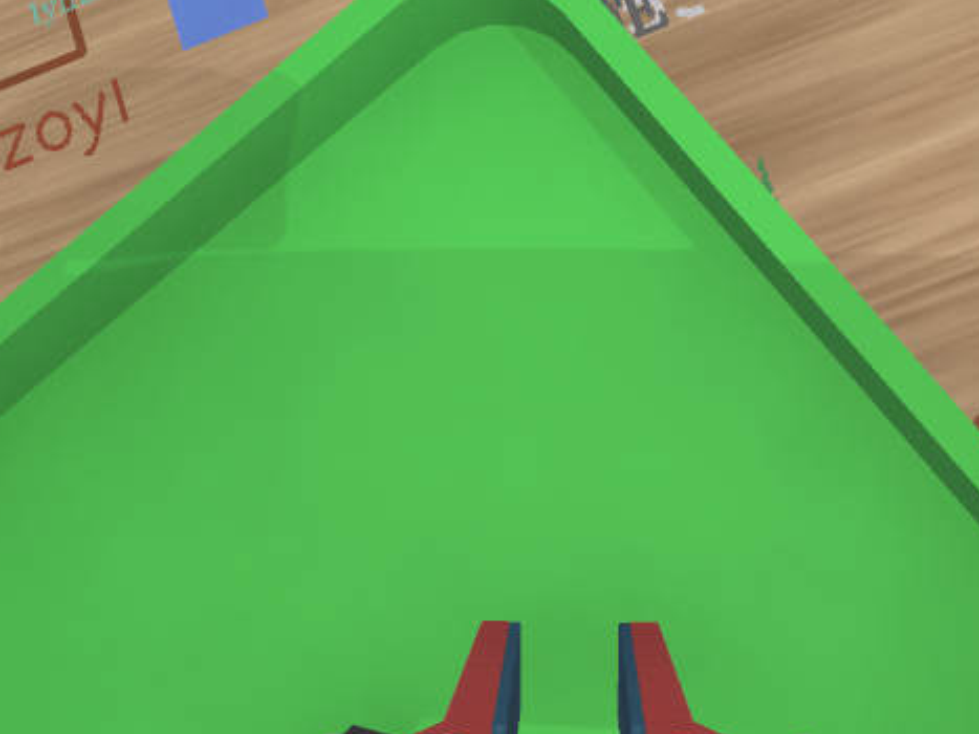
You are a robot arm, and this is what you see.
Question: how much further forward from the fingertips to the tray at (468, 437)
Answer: about 1.7 cm

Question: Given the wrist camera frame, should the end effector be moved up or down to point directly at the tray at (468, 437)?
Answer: up

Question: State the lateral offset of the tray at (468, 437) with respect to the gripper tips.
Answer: 2.0 cm left

